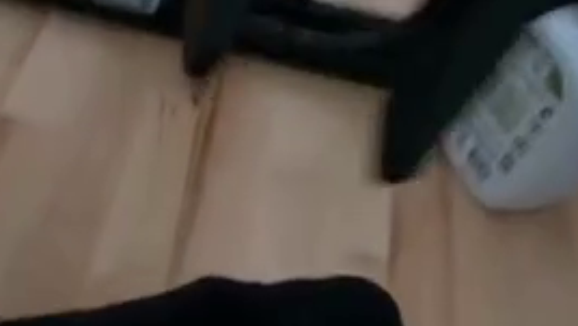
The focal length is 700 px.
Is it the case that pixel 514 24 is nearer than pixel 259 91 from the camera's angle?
Yes

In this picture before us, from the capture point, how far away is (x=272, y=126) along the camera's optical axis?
523mm

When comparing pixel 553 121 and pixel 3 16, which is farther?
pixel 3 16

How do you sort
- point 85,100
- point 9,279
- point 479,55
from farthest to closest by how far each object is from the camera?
point 85,100, point 9,279, point 479,55

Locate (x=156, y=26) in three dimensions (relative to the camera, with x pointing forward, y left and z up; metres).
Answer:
(0.556, 0.104, 0.105)

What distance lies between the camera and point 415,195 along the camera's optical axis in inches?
20.04

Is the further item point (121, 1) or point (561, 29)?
point (121, 1)

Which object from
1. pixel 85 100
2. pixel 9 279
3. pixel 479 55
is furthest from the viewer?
pixel 85 100

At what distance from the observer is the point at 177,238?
0.437 m

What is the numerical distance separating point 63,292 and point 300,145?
0.670 feet

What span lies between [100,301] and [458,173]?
0.279 metres

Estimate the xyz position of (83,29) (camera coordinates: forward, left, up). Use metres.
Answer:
(0.547, 0.160, 0.102)

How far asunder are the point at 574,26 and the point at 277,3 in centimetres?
23.6

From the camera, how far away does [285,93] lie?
54.9 cm

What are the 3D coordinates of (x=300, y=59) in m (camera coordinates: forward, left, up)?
(0.566, -0.008, 0.080)

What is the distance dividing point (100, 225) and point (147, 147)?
74 mm

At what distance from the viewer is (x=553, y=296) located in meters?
0.476

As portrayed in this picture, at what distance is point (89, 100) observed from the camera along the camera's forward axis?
49.9 cm

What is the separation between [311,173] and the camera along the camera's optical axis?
0.500m

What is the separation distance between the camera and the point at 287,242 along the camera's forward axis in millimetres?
454

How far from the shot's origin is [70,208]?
43.4cm

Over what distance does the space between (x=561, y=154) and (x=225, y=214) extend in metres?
0.219

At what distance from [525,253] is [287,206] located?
17.1cm
